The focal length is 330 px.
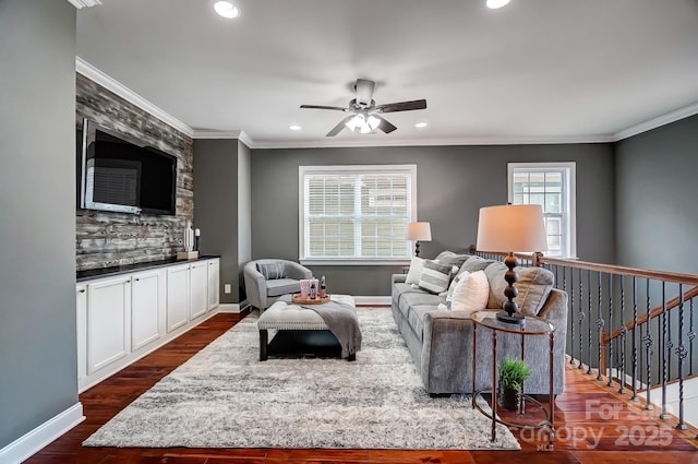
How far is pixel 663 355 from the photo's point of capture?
6.73 feet

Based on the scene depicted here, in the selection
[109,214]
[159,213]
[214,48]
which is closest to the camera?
[214,48]

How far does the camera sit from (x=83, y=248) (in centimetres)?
292

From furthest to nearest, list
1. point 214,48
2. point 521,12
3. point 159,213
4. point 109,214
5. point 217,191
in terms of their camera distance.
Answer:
point 217,191 > point 159,213 > point 109,214 > point 214,48 > point 521,12

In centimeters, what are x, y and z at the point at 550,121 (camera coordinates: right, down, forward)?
(277, -151, 448)

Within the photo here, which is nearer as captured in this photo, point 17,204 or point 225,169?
point 17,204

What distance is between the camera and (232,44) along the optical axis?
8.40 feet

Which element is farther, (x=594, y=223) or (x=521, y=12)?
(x=594, y=223)

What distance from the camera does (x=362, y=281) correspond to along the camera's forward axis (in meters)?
5.38

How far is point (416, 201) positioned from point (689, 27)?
3.41 meters

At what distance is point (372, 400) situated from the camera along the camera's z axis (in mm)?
2271

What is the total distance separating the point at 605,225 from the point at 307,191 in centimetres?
484

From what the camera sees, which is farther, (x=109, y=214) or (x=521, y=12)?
(x=109, y=214)

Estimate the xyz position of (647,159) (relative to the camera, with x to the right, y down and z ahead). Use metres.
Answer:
(4.22, -1.02, 4.61)

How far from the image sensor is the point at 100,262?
10.3 ft

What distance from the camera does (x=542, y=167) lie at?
5266 mm

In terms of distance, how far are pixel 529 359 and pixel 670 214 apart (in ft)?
12.3

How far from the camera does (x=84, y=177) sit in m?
2.83

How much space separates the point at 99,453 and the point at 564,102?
16.9 feet

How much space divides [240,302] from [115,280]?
2338 mm

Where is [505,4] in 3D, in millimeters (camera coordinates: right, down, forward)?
(1019, -1477, 2121)

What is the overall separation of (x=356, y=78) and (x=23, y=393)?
3.27 m

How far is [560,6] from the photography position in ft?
7.04
